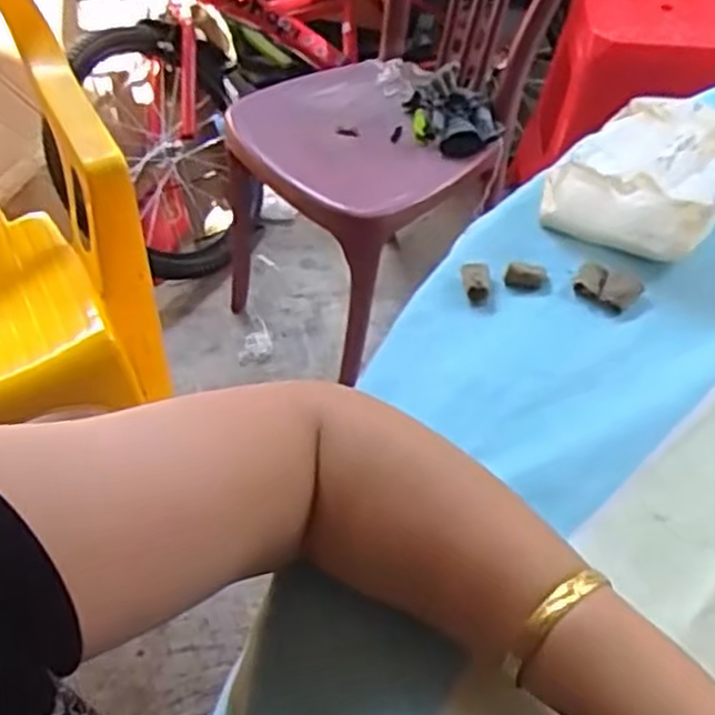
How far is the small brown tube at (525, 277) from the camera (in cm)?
50.1
